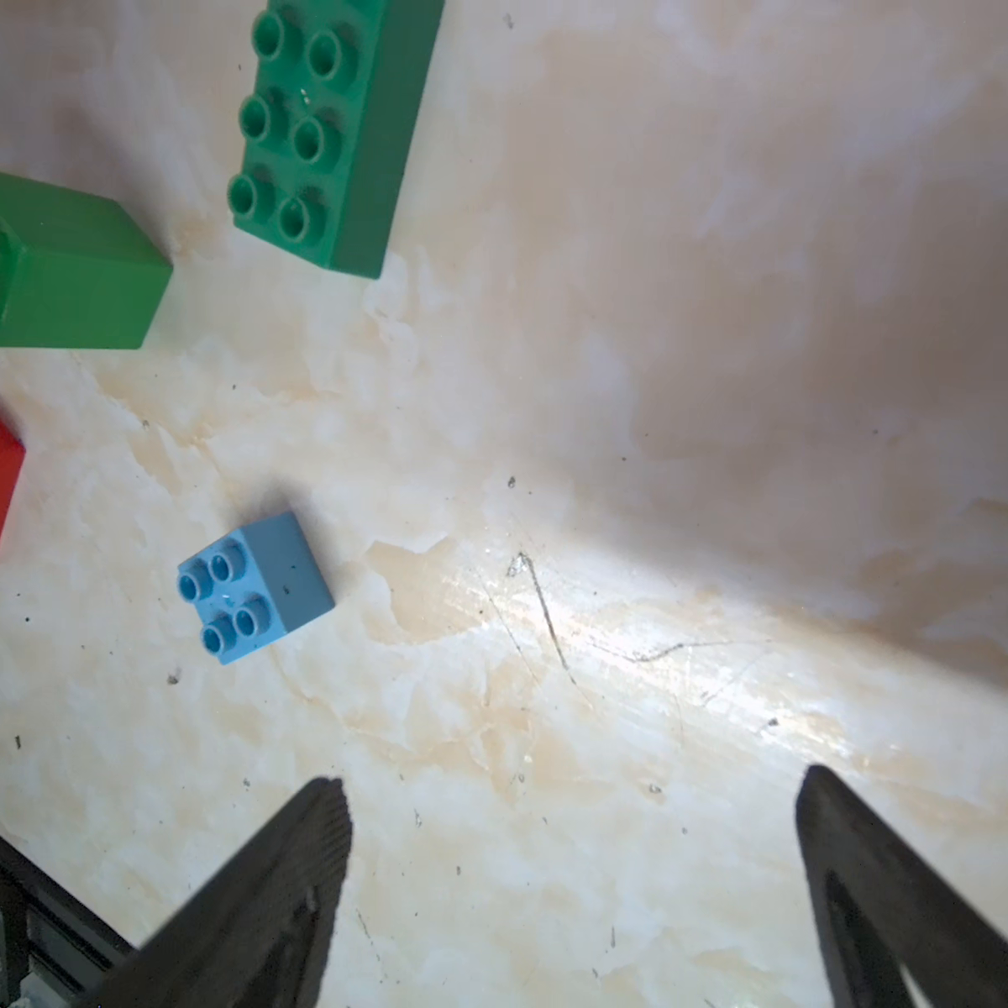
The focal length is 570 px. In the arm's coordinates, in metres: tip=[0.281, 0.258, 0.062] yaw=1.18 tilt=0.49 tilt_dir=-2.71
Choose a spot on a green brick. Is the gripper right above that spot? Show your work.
Green brick: pixel (55, 275)
Going straight down, the gripper lands at: (650, 675)
Offset right in the picture ≈ -0.156 m
Offset up in the picture ≈ 0.095 m
Picture right, in the arm's axes = (cos(yaw), sin(yaw)) = (cos(1.18), sin(1.18)) = (0.381, 0.925)
Picture up, in the arm's axes = (-sin(yaw), cos(yaw)) = (-0.925, 0.381)
Move = offset right * picture right + offset up * picture up = -0.156 * (0.381, 0.925) + 0.095 * (-0.925, 0.381) = (-0.147, -0.108) m
Goal = tip + move = (0.281, 0.258) + (-0.147, -0.108) = (0.134, 0.150) m
Distance to move = sqrt((-0.147)^2 + (-0.108)^2) = 0.182 m
Lined up (within 0.02 m)? 0.182 >= 0.02, so no
